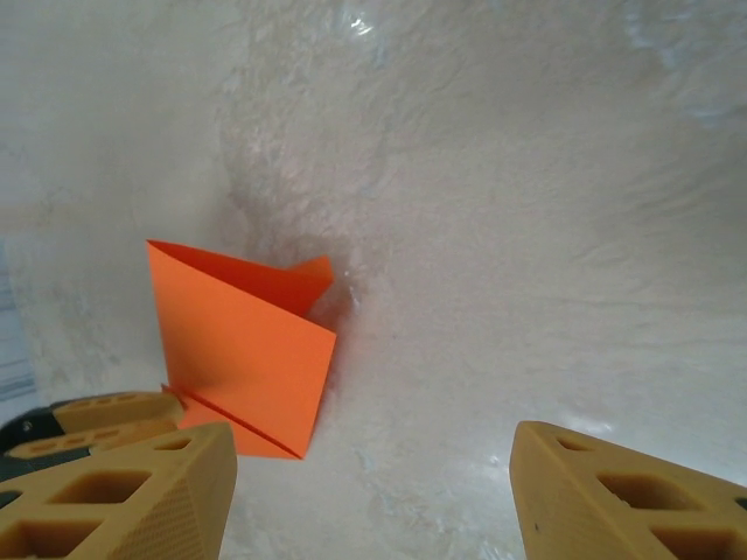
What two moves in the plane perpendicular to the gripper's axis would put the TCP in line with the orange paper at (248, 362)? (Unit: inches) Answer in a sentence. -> You'd move 2.4 inches left and 2.5 inches down.
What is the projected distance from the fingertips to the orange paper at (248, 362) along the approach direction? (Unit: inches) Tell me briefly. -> The orange paper: 4.3 inches.
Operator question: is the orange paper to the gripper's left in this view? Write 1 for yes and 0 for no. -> 1
